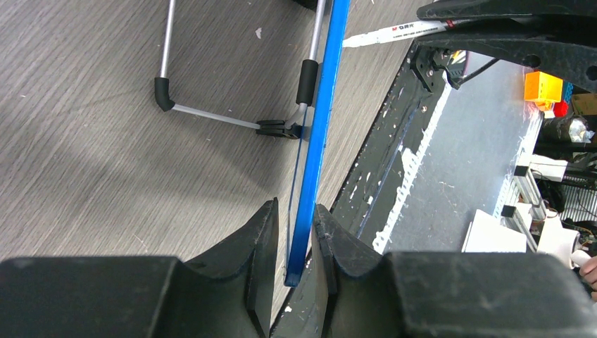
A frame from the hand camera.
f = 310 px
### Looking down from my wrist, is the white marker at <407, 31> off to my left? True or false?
false

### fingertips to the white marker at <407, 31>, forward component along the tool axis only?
The white marker at <407, 31>: 5.3 inches.

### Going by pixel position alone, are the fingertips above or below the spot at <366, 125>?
The fingertips appear below the spot at <366, 125> in the shot.

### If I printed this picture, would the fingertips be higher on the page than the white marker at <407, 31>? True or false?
False.

